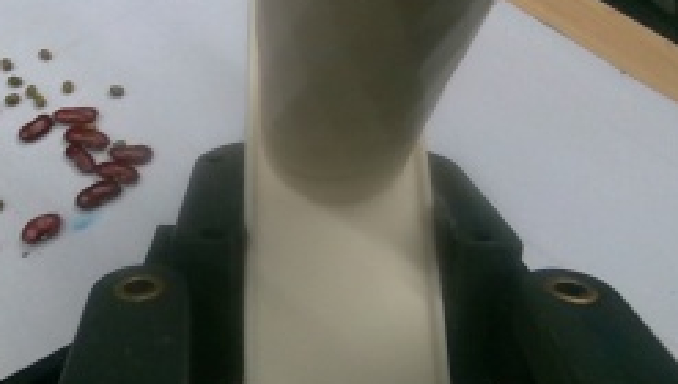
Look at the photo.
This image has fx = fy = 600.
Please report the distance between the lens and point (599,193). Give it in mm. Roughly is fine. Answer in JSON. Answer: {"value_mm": 286}
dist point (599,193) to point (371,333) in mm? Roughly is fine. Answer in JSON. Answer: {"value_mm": 234}
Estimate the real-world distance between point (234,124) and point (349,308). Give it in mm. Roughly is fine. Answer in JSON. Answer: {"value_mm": 176}
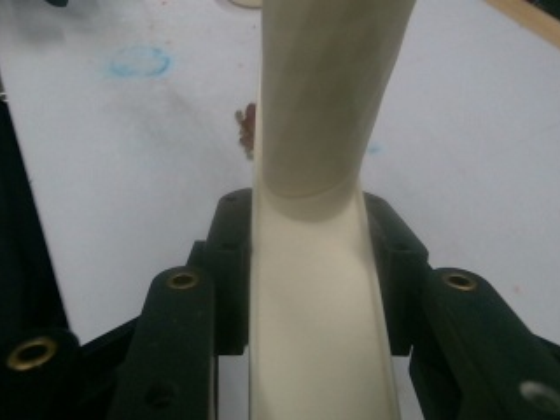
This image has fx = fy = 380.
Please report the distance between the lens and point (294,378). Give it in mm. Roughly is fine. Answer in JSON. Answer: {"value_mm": 72}
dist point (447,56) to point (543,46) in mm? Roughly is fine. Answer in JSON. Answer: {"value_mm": 115}
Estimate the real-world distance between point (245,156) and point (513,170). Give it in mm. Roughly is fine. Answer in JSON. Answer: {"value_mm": 201}
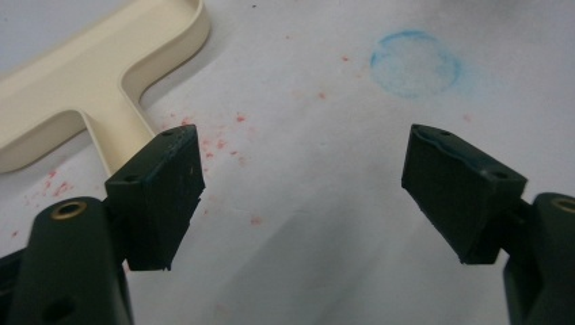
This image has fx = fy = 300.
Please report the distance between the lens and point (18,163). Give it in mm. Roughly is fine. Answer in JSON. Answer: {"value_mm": 164}
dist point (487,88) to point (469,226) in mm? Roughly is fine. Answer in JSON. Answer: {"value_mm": 100}
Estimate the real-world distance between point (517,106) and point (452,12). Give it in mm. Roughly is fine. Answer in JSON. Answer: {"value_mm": 71}
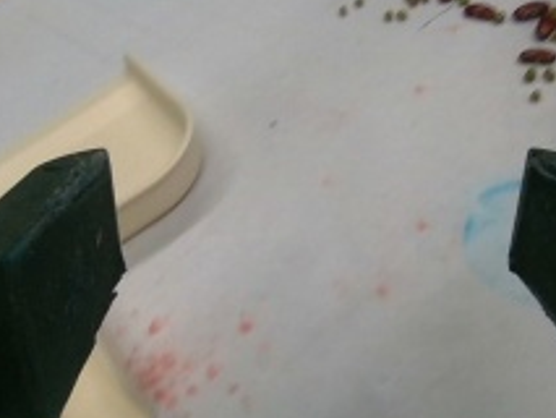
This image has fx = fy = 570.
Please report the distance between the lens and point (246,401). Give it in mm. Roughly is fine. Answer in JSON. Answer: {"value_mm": 168}
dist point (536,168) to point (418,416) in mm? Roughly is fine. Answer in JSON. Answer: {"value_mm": 97}
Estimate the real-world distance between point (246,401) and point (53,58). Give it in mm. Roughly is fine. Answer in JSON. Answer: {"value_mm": 242}
